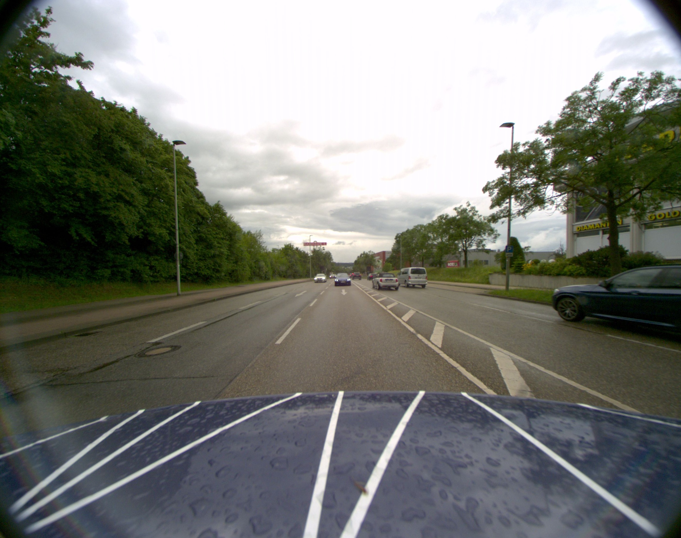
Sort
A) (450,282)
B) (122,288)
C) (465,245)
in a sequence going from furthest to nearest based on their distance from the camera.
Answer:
(465,245) > (450,282) > (122,288)

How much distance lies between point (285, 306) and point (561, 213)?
1504 centimetres

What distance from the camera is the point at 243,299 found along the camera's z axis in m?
15.9

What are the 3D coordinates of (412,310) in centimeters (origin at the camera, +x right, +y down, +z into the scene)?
(288, 157, 967)

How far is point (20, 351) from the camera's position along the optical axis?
566cm

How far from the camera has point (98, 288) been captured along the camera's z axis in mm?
15621

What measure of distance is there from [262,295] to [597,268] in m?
22.7

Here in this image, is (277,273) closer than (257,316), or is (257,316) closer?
(257,316)

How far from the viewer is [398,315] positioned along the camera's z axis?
8465 millimetres

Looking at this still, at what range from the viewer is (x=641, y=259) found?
45.4 ft

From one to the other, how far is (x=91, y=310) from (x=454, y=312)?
15593 mm

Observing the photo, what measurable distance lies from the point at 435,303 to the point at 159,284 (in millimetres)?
22416

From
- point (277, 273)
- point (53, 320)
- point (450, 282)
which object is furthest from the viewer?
point (277, 273)

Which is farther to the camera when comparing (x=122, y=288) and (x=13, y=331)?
(x=122, y=288)

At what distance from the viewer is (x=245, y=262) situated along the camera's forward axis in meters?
35.5

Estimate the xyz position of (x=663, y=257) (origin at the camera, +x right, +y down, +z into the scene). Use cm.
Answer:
(2242, -97, 1665)

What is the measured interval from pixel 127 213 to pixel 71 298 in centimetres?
552

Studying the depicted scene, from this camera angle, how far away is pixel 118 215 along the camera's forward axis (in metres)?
13.5

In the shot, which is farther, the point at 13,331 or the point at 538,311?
the point at 538,311

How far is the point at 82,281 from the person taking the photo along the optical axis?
49.4 feet

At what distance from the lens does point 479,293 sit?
16731 millimetres

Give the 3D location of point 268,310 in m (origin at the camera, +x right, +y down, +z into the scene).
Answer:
(-3.34, 1.77, 10.86)

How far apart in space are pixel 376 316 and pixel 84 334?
9.02 meters
